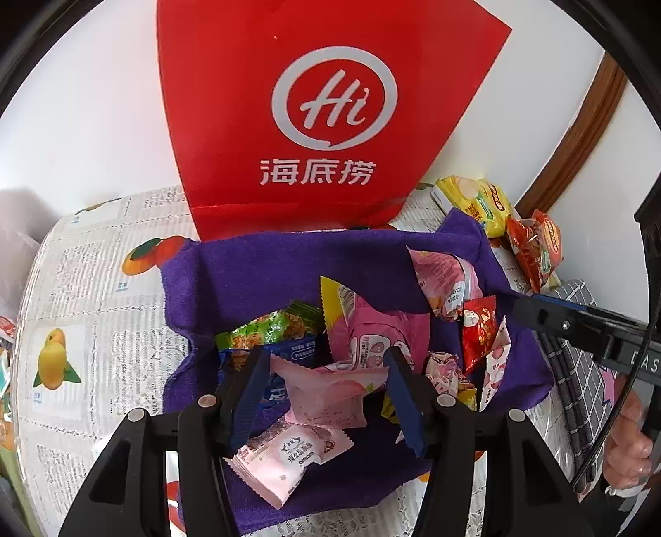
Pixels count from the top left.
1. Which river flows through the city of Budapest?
The Danube
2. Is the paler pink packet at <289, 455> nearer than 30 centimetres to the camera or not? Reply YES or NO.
YES
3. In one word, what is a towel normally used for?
Drying
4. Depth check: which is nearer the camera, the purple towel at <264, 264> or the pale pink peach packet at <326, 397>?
the pale pink peach packet
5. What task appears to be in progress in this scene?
A gripper appears to be picking up small snack packets from a purple cloth.
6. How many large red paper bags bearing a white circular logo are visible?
One bag
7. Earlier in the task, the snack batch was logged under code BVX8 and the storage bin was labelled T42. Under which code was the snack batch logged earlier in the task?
The snack batch was logged under code BVX8.
